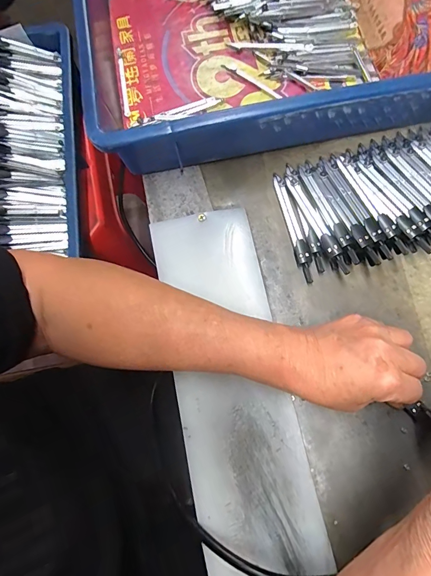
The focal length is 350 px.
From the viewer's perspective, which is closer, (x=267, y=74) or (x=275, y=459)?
(x=275, y=459)

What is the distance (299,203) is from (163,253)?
5.44 inches

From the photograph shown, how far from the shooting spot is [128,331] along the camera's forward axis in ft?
0.842

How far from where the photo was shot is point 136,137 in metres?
0.290

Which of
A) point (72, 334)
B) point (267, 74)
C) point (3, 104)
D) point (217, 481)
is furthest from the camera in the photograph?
point (3, 104)

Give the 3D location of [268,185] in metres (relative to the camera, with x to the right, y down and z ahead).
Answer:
(0.055, -0.102, 0.346)

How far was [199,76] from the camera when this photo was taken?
0.377 m

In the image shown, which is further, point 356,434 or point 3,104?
point 3,104

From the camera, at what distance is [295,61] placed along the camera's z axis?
1.188 feet

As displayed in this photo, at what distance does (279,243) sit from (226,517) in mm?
231

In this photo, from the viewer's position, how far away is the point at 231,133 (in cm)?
31.3

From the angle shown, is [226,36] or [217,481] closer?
[217,481]

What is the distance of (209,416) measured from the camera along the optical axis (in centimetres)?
29.6

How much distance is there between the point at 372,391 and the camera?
0.238m

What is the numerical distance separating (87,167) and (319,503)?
522 mm

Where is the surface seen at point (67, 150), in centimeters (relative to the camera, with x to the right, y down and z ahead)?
(-20.4, -19.4, 50.9)

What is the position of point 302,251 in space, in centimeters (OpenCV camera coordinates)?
(8.3, -3.5, 32.3)

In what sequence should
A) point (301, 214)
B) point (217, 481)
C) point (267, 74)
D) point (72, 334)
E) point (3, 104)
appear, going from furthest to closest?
point (3, 104), point (267, 74), point (301, 214), point (217, 481), point (72, 334)

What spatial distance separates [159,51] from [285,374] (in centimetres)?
36.9

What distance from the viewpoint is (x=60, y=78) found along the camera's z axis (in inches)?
21.61

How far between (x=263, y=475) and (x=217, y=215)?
227 mm

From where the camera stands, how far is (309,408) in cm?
29.8

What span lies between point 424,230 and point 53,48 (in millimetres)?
606
